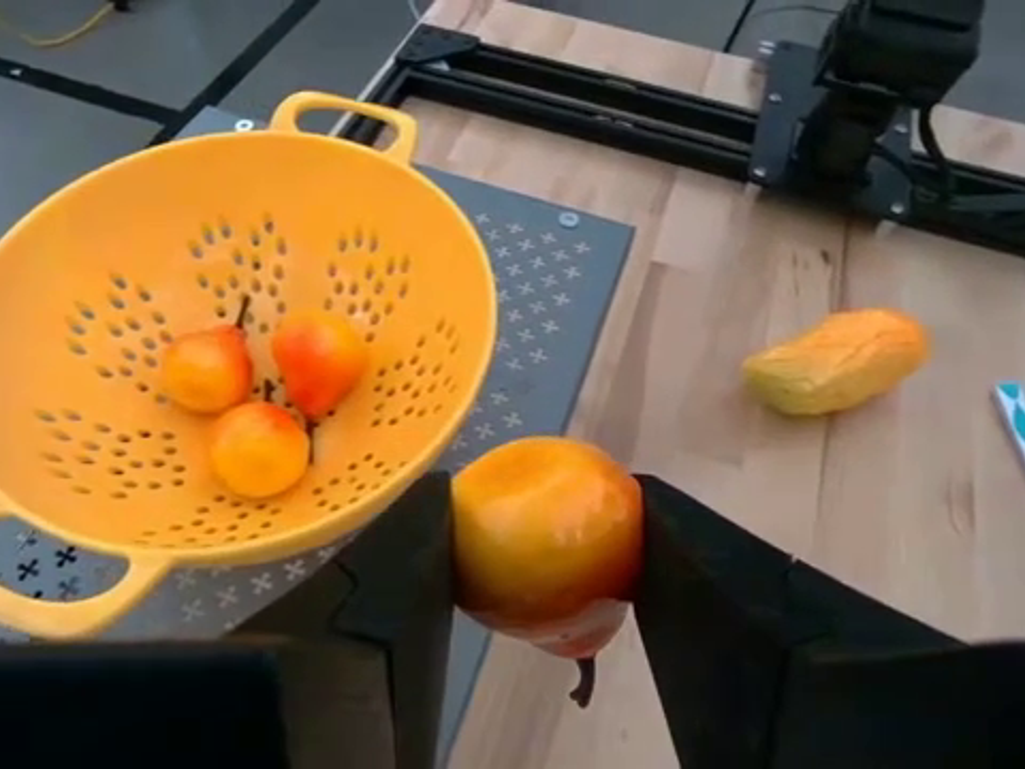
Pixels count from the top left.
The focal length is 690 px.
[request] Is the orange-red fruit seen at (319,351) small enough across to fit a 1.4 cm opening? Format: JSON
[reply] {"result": false}
